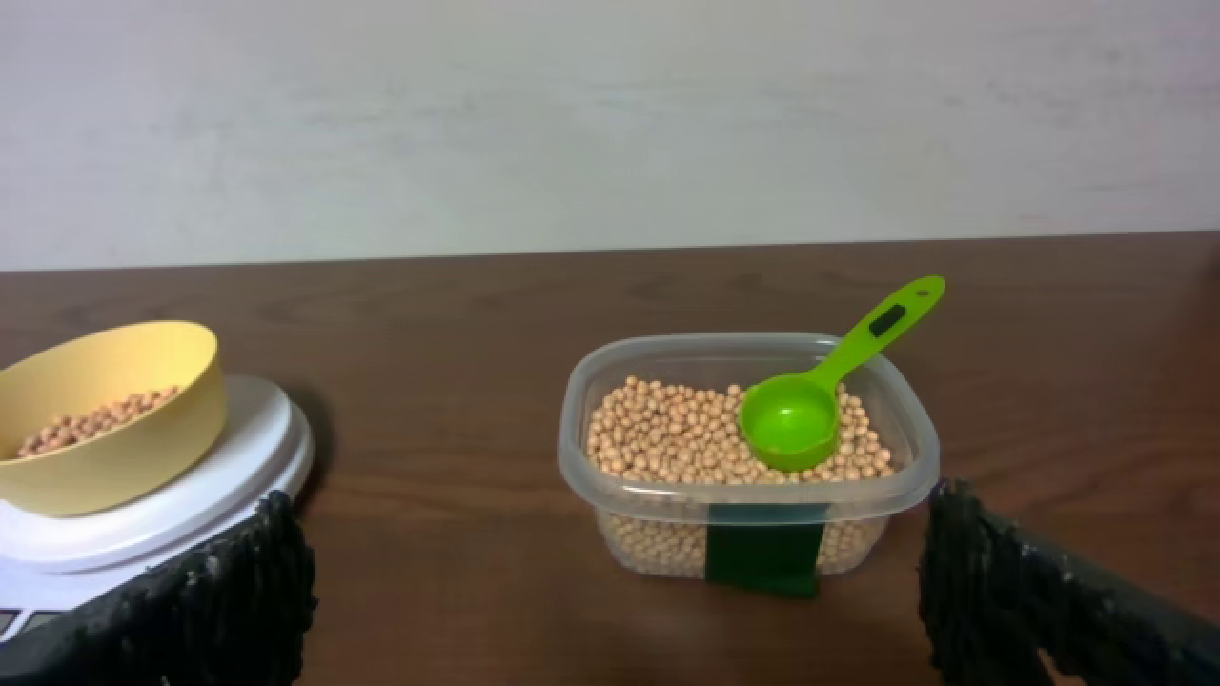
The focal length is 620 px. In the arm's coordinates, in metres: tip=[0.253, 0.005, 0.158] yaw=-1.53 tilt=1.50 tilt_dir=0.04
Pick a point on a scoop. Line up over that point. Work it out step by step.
Scoop: at (790, 408)
Where the gripper would land: below the picture
Offset right in the picture ≈ 0.079 m
Offset up in the picture ≈ 0.172 m
Picture right, in the arm's axes = (cos(yaw), sin(yaw)) = (cos(-1.53), sin(-1.53)) = (0.041, -0.999)
Picture up, in the arm's axes = (-sin(yaw), cos(yaw)) = (0.999, 0.041)
Move = offset right × picture right + offset up × picture up = 0.079 × (0.041, -0.999) + 0.172 × (0.999, 0.041) = (0.175, -0.072) m
Goal = tip + move = (0.253, 0.005) + (0.175, -0.072) = (0.428, -0.067) m
Length of the move = √(0.175² + (-0.072)²) = 0.189 m
Lined up before moving (within 0.02 m)? 0.189 ≥ 0.02, so no
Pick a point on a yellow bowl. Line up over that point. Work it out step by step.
Yellow bowl: at (149, 355)
Where the gripper would land: below the picture
Offset right in the picture ≈ -0.269 m
Offset up in the picture ≈ 0.235 m
Picture right, in the arm's axes = (cos(yaw), sin(yaw)) = (cos(-1.53), sin(-1.53)) = (0.041, -0.999)
Picture up, in the arm's axes = (-sin(yaw), cos(yaw)) = (0.999, 0.041)
Move = offset right × picture right + offset up × picture up = -0.269 × (0.041, -0.999) + 0.235 × (0.999, 0.041) = (0.224, 0.278) m
Goal = tip + move = (0.253, 0.005) + (0.224, 0.278) = (0.477, 0.283) m
Length of the move = √(0.224² + 0.278²) = 0.357 m
Lined up before moving (within 0.02 m)? 0.357 ≥ 0.02, so no
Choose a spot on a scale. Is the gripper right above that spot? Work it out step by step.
Scale: at (73, 555)
Where the gripper would land: below the picture
Offset right in the picture ≈ -0.247 m
Offset up in the picture ≈ 0.125 m
Picture right, in the arm's axes = (cos(yaw), sin(yaw)) = (cos(-1.53), sin(-1.53)) = (0.041, -0.999)
Picture up, in the arm's axes = (-sin(yaw), cos(yaw)) = (0.999, 0.041)
Move = offset right × picture right + offset up × picture up = -0.247 × (0.041, -0.999) + 0.125 × (0.999, 0.041) = (0.115, 0.252) m
Goal = tip + move = (0.253, 0.005) + (0.115, 0.252) = (0.368, 0.257) m
Length of the move = √(0.115² + 0.252²) = 0.277 m
Lined up (within 0.02 m)? 0.277 ≥ 0.02, so no
